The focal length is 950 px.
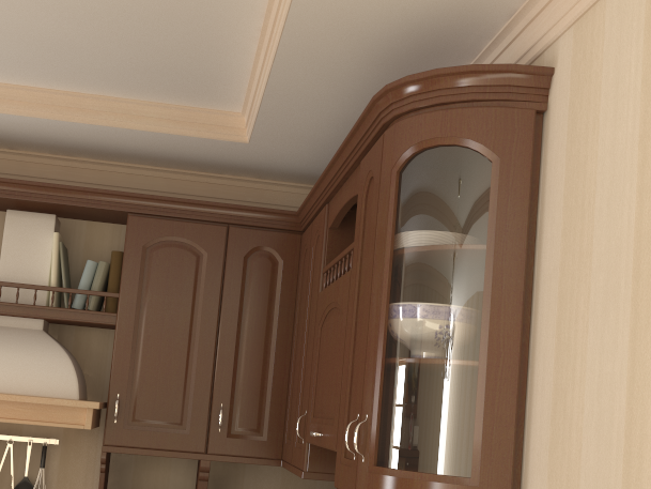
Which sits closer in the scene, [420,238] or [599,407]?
[599,407]

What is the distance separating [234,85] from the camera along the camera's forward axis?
3292 mm

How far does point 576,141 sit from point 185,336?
2.14 metres

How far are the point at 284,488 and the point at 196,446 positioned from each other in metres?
0.53

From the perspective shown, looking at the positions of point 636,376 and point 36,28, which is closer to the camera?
point 636,376

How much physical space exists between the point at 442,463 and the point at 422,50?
3.73 ft

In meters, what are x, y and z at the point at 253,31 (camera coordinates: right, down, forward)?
(-0.21, -0.62, 2.82)

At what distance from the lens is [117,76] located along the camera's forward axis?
330 cm

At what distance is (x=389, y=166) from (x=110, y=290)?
182 centimetres

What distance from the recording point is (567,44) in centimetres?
209

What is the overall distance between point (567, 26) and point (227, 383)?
84.0 inches

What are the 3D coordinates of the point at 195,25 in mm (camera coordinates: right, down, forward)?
(-382, -639, 2809)

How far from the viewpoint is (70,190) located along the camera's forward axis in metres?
3.73

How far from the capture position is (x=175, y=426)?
12.1 ft

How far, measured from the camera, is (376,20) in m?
2.43

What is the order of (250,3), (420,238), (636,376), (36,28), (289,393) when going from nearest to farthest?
(636,376) < (420,238) < (250,3) < (36,28) < (289,393)

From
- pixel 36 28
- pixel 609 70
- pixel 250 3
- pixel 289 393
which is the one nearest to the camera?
pixel 609 70

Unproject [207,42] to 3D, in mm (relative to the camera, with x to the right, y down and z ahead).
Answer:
(-360, -615, 2931)

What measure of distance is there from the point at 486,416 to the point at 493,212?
0.45 meters

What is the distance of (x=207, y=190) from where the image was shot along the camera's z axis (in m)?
4.13

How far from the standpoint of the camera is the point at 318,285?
3.26 metres

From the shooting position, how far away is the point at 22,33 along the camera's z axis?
117 inches

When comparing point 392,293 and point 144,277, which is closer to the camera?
point 392,293
